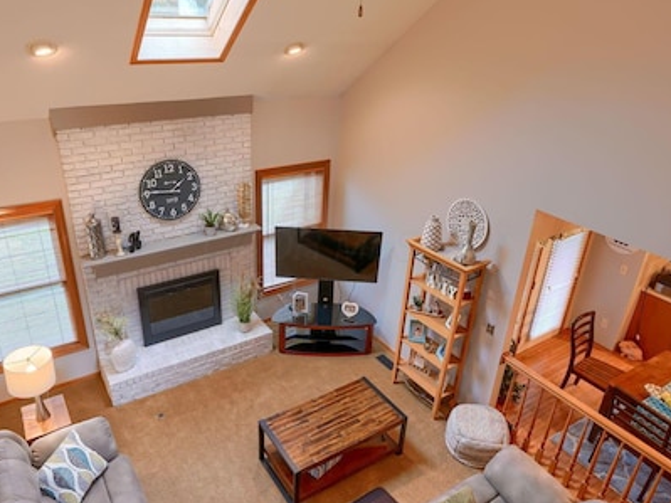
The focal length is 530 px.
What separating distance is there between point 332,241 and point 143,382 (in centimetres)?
253

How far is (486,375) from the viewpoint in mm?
5388

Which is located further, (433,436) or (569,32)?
(433,436)

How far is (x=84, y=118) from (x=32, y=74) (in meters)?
0.79

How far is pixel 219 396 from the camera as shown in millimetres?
5689

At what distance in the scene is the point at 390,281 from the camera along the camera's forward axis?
6384 mm

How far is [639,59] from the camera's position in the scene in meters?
3.59

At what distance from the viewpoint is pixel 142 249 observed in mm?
5456

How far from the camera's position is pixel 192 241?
5712mm

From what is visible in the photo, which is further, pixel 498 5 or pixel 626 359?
pixel 626 359

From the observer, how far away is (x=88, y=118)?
4.73 m

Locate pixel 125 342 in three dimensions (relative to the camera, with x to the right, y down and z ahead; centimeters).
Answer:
(-222, 95, 546)

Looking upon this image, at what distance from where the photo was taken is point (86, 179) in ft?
16.3

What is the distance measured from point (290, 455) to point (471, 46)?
151 inches

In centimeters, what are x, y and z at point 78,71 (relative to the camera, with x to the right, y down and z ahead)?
(-205, -143, 409)

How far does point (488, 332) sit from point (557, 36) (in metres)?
2.70

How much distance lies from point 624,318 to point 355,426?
3.96 metres

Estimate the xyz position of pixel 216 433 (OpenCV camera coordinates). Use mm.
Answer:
(-1194, 1804, 5215)

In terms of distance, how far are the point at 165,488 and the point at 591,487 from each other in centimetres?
372

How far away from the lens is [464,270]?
4853 mm

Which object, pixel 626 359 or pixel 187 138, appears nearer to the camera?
pixel 187 138

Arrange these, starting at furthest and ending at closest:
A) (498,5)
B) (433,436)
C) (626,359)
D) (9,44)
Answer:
(626,359), (433,436), (498,5), (9,44)

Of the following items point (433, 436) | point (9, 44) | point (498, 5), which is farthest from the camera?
point (433, 436)
